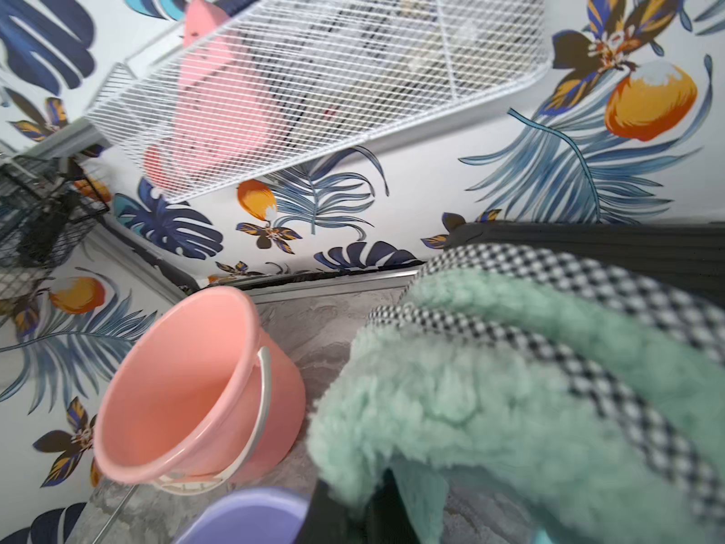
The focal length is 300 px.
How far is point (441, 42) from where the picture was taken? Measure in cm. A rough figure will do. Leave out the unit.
22

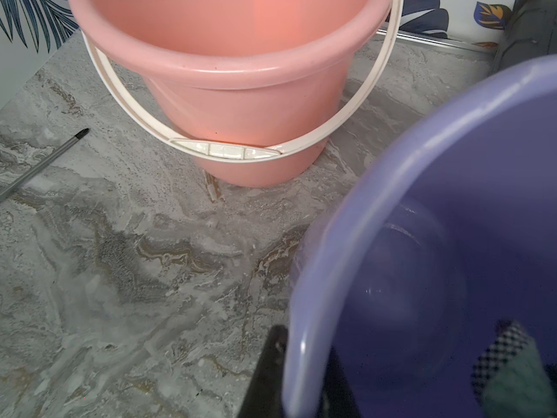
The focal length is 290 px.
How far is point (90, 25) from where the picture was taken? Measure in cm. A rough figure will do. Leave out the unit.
16

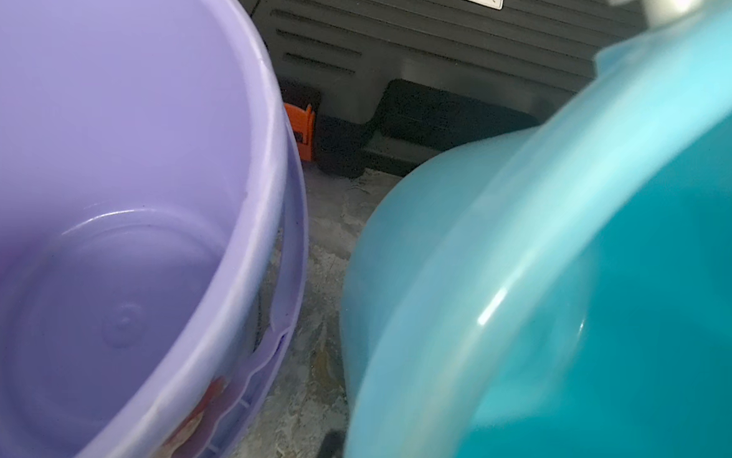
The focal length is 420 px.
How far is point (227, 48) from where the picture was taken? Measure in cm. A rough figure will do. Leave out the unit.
14

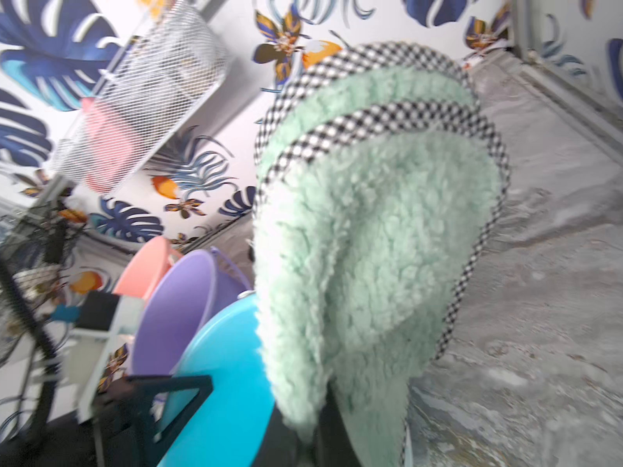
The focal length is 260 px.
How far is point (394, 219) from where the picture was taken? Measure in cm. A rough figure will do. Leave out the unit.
8

